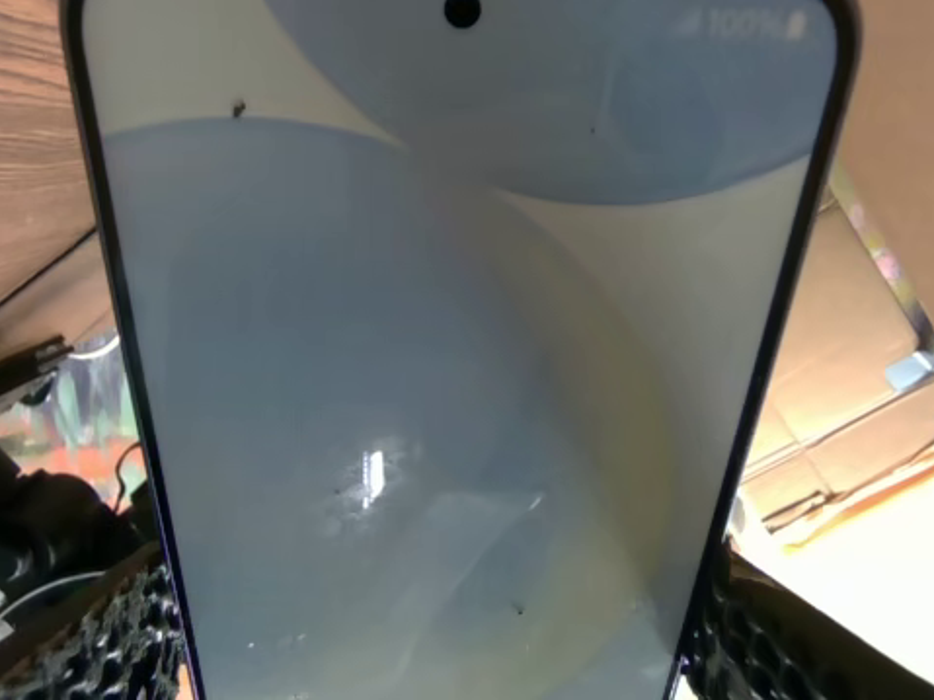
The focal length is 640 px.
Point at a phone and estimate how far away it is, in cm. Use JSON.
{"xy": [455, 199], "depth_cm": 6.6}
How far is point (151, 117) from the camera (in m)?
0.063
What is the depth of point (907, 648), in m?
1.055
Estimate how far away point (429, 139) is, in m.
0.064
